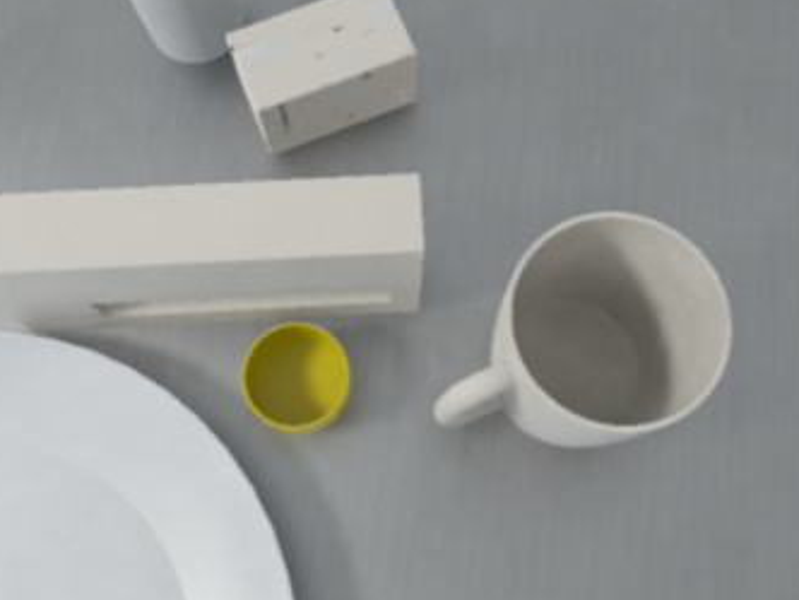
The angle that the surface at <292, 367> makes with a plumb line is 90°.
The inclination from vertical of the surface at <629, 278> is 3°.
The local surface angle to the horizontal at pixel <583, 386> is 0°.
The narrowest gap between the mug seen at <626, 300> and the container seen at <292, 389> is 39 mm.
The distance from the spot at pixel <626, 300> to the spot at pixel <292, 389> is 149 mm.
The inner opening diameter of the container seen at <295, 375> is 42 mm.
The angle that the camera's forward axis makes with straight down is 15°.
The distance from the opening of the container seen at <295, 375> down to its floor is 25 mm.
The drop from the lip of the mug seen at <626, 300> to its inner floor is 95 mm.
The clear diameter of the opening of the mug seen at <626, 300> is 73 mm.
